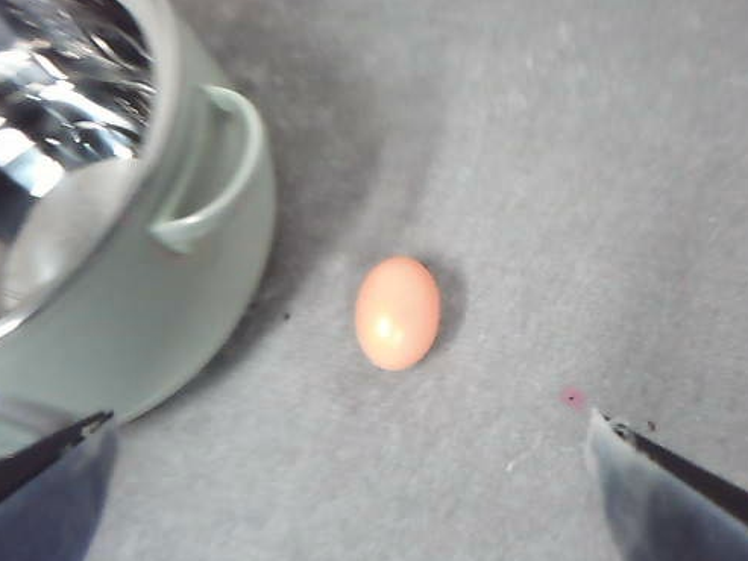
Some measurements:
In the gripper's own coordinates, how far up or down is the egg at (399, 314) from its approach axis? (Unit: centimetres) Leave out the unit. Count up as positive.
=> -5.4
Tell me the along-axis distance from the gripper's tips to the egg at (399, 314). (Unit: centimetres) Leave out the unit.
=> 19.9
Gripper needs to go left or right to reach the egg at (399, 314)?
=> right
